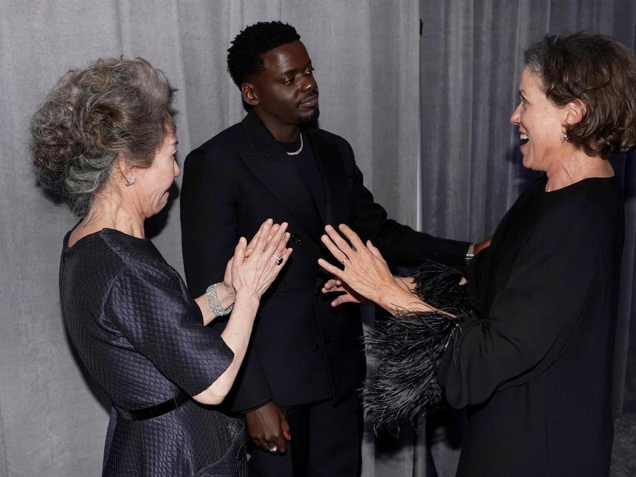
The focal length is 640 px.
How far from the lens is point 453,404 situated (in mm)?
1383

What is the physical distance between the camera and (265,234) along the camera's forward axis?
4.89ft

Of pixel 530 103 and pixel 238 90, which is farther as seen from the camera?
pixel 238 90

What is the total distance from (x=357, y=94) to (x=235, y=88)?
0.49m

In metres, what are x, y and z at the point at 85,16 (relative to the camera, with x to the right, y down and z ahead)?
(-0.67, -0.64, 1.87)

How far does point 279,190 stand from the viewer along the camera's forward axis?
6.04 ft

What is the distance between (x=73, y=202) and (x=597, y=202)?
1150mm

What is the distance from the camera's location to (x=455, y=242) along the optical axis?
2108 mm

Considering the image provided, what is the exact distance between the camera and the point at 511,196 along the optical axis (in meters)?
2.73

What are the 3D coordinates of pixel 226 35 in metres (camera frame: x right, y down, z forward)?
(-0.30, -0.67, 2.10)

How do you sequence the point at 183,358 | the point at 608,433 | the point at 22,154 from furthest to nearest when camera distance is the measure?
the point at 22,154
the point at 608,433
the point at 183,358

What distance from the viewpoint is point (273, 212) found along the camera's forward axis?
1.84 meters

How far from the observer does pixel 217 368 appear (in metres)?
1.30

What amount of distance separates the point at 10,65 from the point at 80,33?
0.71 feet

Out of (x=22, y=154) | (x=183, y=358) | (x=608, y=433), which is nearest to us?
(x=183, y=358)

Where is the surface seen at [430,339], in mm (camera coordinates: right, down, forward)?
(260, 235, 1481)

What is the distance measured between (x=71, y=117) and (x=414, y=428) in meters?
1.74

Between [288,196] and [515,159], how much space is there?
1272 mm

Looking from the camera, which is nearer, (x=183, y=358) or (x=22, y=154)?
(x=183, y=358)

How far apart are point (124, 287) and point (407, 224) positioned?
1493 mm

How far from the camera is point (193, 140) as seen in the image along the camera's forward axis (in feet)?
6.95

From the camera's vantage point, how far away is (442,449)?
2.74 metres

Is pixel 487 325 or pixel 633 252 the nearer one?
pixel 487 325
